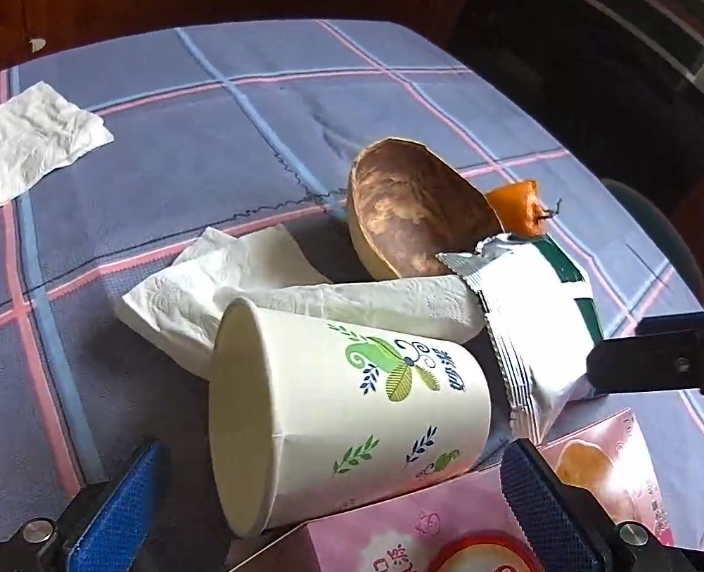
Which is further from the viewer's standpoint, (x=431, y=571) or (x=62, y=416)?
(x=62, y=416)

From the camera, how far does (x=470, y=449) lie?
13.3 centimetres

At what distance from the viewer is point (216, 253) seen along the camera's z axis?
0.20 m

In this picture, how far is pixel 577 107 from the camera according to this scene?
0.71 m

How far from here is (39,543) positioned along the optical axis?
0.05 metres

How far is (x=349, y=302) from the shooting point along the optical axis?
159 millimetres

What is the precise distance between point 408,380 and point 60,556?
0.330 feet

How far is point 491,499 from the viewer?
120 millimetres

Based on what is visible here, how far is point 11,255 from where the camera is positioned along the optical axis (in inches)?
6.76

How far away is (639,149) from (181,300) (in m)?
0.81

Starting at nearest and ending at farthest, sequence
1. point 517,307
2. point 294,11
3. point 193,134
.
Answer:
point 517,307
point 193,134
point 294,11

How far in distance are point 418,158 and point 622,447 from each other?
185 mm

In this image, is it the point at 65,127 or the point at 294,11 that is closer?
the point at 65,127

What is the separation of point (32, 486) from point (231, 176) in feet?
0.64

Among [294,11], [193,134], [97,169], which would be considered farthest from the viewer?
[294,11]

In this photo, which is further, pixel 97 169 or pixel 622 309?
pixel 622 309

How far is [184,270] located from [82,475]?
0.10 m

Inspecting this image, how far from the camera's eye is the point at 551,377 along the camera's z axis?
0.17 m

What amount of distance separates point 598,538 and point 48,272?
0.23m

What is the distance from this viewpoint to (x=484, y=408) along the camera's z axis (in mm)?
137

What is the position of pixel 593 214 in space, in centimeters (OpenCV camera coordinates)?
(21.8, -6.8, 34.5)

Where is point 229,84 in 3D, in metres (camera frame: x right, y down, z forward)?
(-0.094, -0.162, 0.307)

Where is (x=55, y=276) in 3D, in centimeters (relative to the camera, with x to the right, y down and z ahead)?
(-14.2, -0.8, 17.3)
